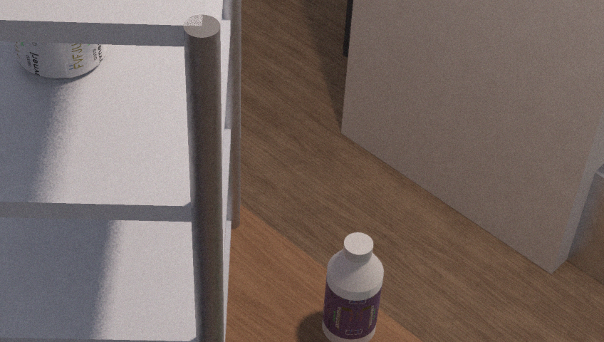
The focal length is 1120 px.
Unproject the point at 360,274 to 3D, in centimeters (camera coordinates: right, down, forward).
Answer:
(6.0, 10.6, 113.6)

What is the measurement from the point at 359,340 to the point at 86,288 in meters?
0.423

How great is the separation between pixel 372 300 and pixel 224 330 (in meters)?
0.165

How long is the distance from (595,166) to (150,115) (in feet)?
5.255

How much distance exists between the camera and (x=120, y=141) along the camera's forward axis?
763 mm

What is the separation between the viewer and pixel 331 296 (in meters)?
1.165

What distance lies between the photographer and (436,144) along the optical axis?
8.085ft

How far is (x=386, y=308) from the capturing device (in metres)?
2.332

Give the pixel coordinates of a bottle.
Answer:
(352, 291)

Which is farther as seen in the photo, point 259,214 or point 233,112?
point 259,214

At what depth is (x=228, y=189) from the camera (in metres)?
1.273

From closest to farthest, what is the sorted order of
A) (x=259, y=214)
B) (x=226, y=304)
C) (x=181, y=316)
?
(x=181, y=316)
(x=226, y=304)
(x=259, y=214)

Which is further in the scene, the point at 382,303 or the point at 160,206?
the point at 382,303

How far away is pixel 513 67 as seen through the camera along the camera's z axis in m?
2.178

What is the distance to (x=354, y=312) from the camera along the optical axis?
1.164 m

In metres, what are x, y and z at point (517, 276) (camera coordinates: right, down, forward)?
(0.465, 0.228, 2.408)

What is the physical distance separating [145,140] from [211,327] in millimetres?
144

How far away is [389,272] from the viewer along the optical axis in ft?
7.876
